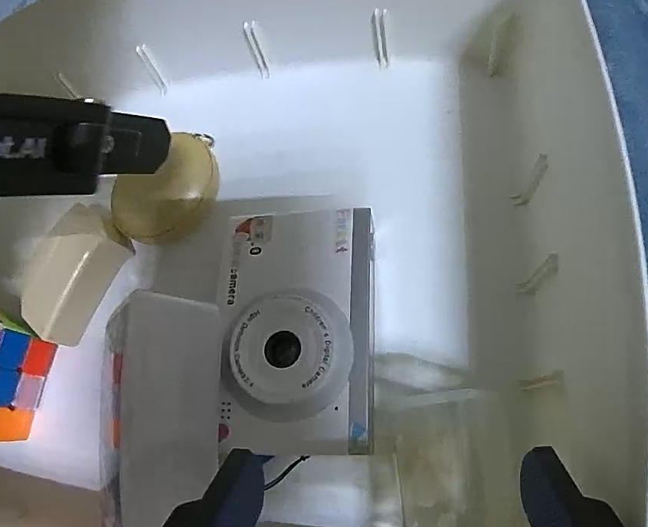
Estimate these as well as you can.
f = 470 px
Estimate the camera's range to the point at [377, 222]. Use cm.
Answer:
About 18.7 cm
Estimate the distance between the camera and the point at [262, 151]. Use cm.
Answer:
About 20.8 cm
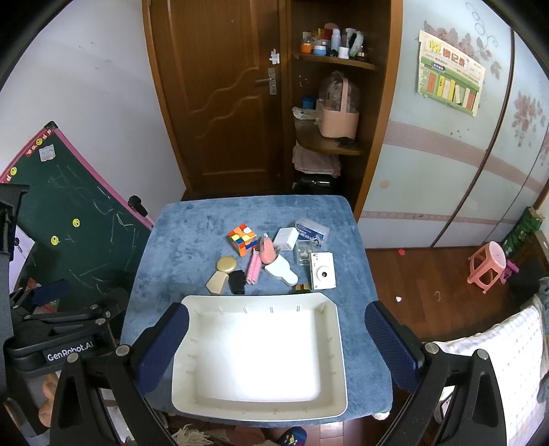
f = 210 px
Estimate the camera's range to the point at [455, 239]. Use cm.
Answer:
About 123.0 cm
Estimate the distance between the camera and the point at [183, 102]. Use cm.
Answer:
About 108.5 cm
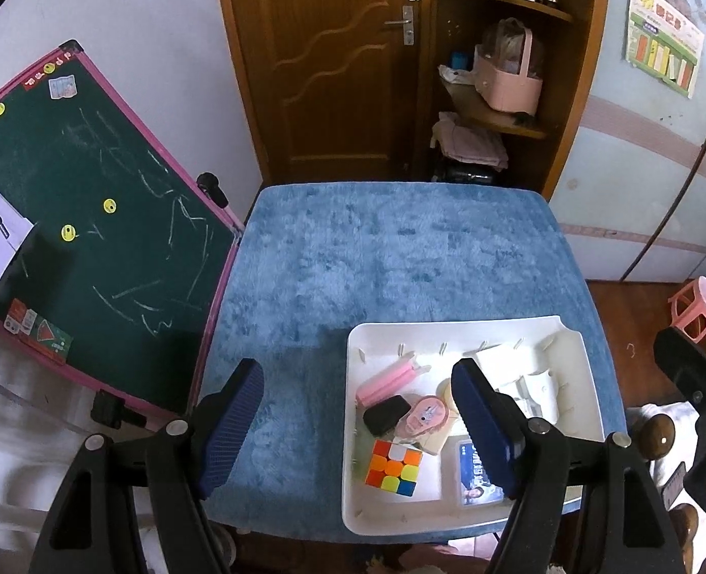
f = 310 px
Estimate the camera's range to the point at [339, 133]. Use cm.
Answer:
About 139.9 cm
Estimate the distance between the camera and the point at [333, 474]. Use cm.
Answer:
About 33.5 cm
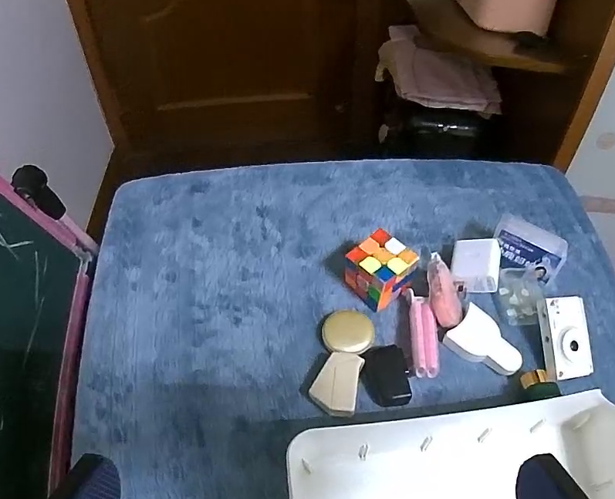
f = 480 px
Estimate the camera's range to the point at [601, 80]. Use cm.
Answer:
About 74.4 cm
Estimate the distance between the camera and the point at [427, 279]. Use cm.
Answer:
About 47.9 cm
